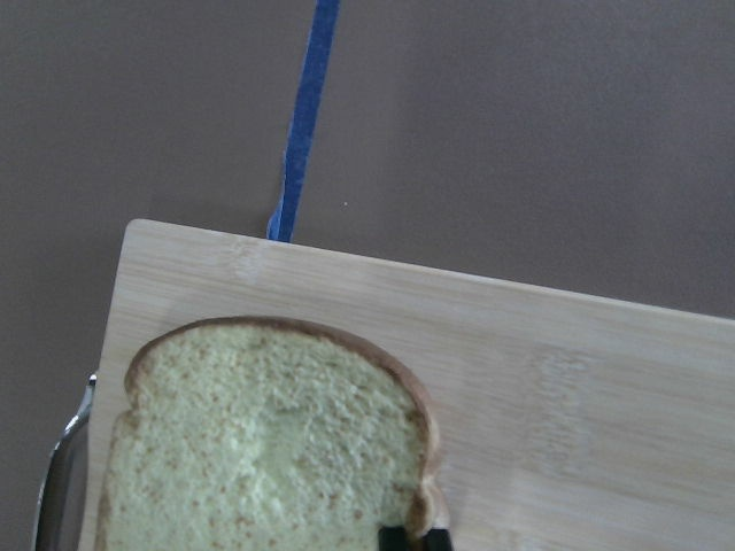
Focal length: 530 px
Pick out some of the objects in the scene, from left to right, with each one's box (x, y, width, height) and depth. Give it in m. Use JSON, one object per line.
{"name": "metal utensil", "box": [31, 374, 65, 177], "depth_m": 0.213}
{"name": "wooden cutting board", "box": [80, 220, 655, 331], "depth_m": 0.160}
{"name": "blue tape strip", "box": [266, 0, 74, 242], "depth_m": 0.203}

